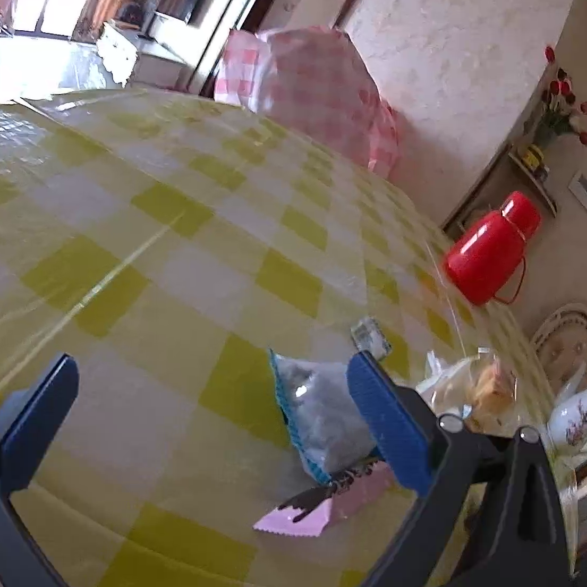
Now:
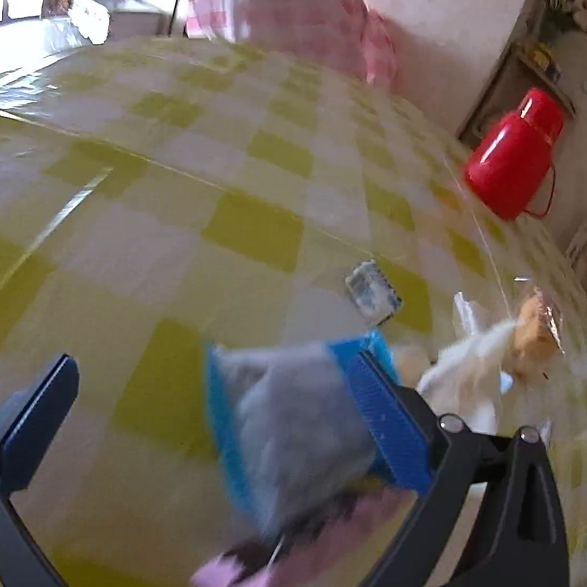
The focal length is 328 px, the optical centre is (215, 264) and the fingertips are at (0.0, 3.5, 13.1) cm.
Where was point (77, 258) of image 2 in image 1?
[166, 278]
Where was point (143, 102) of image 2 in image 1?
[197, 159]
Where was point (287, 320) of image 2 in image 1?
[313, 349]
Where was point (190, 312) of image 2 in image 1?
[249, 333]
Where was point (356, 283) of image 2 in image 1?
[359, 332]
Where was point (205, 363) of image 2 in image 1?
[270, 362]
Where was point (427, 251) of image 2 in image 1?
[408, 321]
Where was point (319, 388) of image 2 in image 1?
[343, 390]
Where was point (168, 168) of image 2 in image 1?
[226, 222]
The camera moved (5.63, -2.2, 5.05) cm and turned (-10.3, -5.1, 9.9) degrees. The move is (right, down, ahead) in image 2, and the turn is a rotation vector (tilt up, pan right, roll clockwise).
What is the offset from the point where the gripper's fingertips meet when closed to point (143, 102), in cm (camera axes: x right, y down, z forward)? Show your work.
In image 1: (197, 159)
Lens distortion: too large to triangulate
Depth ≈ 28.1 cm
Right of the camera ≈ -6.9 cm
Down from the camera ≈ -15.6 cm
Offset = (right, down, depth) − fingertips = (-6.9, -15.6, 28.1) − (0.0, 3.5, 13.1) = (-6.9, -19.1, 15.0) cm
Between the fingers? no
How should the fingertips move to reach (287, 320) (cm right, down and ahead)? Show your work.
In image 1: (313, 349)
Lens distortion: too large to triangulate
Depth ≈ 16.7 cm
Right of the camera = (x − centre x) × depth ÷ focal length = (287 − 215) × 16.7 ÷ 328 = 3.7 cm
Down from the camera = (y − centre y) × depth ÷ focal length = (320 − 264) × 16.7 ÷ 328 = 2.9 cm
Offset = (right, down, depth) − fingertips = (3.7, 2.9, 16.7) − (0.0, 3.5, 13.1) = (3.7, -0.6, 3.6) cm
Between the fingers? no
